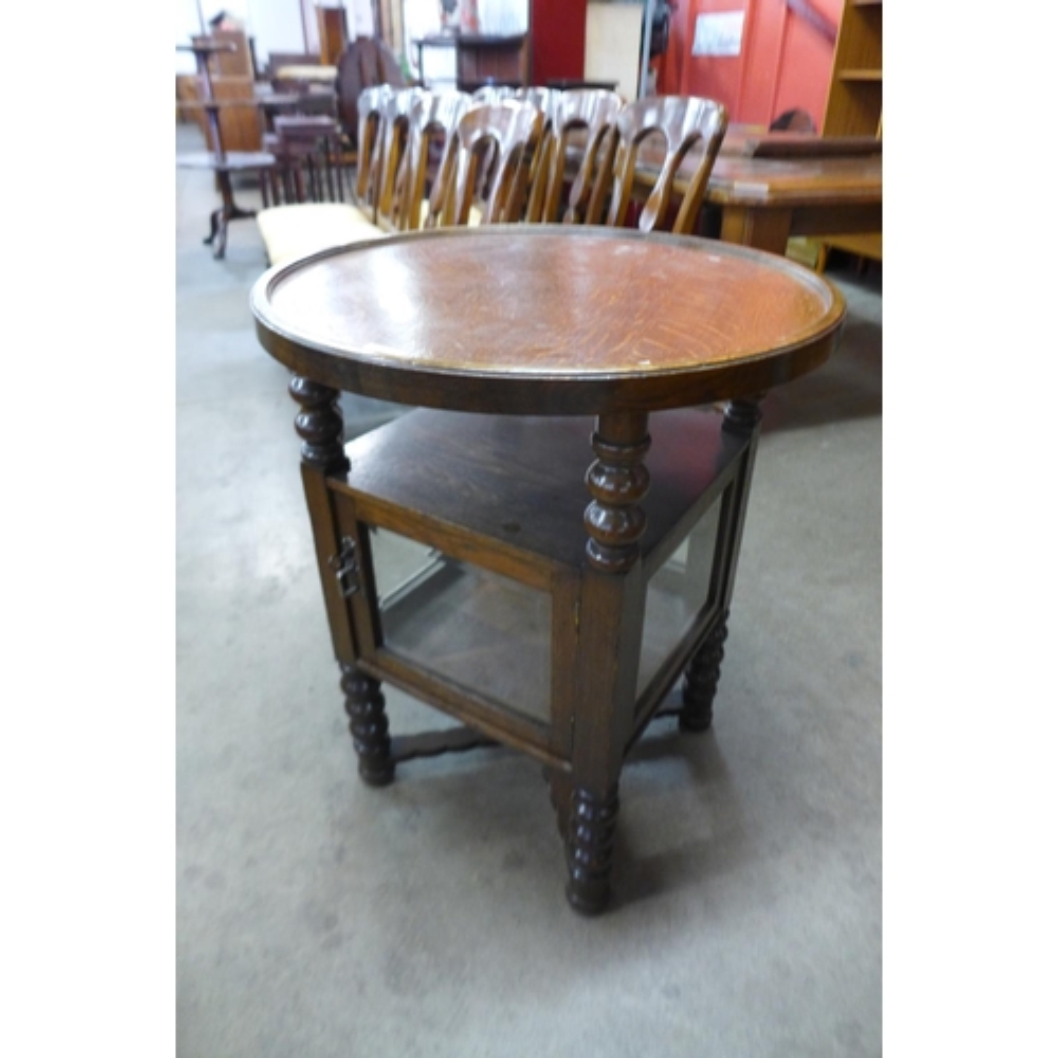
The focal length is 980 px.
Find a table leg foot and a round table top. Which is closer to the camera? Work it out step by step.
Table leg foot: pixel (591, 849), depth ≈ 119.8 cm
Round table top: pixel (549, 318), depth ≈ 107.1 cm
Comparison: 107.1 < 119.8
Closer to the camera: round table top
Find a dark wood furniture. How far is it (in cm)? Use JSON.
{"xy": [538, 479], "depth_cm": 118.5}
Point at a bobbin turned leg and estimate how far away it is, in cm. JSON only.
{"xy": [608, 650], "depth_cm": 103.6}
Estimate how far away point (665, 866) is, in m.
1.325
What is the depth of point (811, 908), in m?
1.274
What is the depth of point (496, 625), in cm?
122.1
